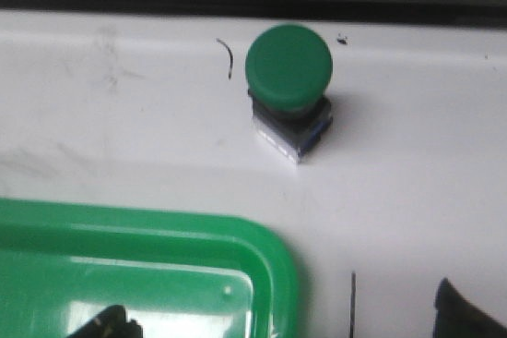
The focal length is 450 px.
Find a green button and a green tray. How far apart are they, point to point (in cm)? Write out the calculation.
Green button: at (289, 57), depth: about 20.2 cm
Green tray: at (207, 282), depth: about 25.2 cm
Difference across the image: about 11.6 cm
Depth difference = 25.2 - 20.2 = 5.0 cm
Total distance = sqrt(difference across the image^2 + depth difference^2) = sqrt(11.6^2 + 5.0^2) = 12.6 cm
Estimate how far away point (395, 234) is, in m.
0.257
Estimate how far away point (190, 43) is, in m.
0.288
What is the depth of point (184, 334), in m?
0.248
